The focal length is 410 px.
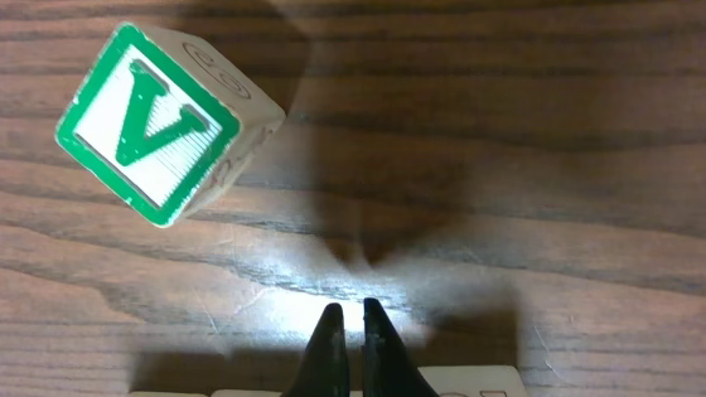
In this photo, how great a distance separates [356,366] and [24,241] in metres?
0.11

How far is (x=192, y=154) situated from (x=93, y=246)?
0.221ft

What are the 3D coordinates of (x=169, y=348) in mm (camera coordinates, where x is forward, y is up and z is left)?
(126, -46, 57)

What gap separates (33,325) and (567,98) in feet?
0.56

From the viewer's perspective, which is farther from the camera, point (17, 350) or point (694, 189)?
point (17, 350)

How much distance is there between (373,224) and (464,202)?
2.4 cm

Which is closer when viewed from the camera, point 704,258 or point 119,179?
point 119,179

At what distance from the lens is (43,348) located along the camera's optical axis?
13.2cm

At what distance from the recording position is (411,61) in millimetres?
97

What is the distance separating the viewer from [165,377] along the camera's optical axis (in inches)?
5.08

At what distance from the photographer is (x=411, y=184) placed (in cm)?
10.4

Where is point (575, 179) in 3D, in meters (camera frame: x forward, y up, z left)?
(0.100, 0.005, -0.054)

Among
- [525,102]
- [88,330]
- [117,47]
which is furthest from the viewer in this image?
[88,330]

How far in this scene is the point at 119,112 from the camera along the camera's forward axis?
7.6 centimetres

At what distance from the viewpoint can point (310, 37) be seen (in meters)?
0.10

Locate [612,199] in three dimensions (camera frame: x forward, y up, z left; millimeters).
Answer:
(100, 0, -63)

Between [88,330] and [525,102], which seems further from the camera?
[88,330]

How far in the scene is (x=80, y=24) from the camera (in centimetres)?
10.3

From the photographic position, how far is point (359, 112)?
10.1 centimetres

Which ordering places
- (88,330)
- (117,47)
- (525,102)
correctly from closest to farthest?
(117,47) < (525,102) < (88,330)

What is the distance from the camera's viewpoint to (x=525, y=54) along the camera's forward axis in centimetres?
9.4

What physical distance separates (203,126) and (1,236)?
0.10 meters
